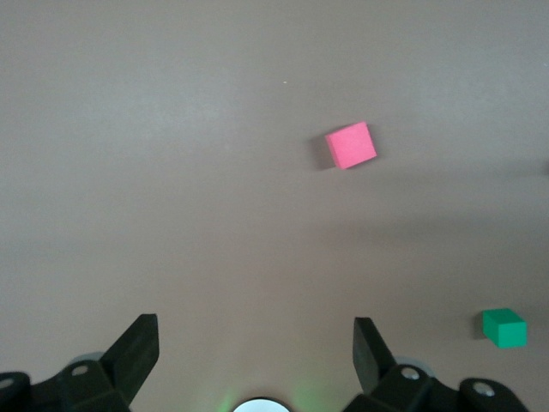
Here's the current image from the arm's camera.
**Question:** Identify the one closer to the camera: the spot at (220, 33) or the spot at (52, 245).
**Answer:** The spot at (220, 33).

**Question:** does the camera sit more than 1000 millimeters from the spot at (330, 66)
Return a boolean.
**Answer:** False

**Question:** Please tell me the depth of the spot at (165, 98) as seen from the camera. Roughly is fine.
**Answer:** Around 584 millimeters.

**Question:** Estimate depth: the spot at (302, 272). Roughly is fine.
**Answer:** Around 644 millimeters.

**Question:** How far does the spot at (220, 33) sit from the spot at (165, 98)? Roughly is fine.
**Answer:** Around 146 millimeters.

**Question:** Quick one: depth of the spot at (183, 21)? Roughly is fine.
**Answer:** Around 556 millimeters.

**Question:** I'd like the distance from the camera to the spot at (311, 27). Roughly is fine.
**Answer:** Around 551 millimeters.

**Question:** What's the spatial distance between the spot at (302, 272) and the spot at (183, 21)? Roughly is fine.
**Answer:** Around 494 millimeters.

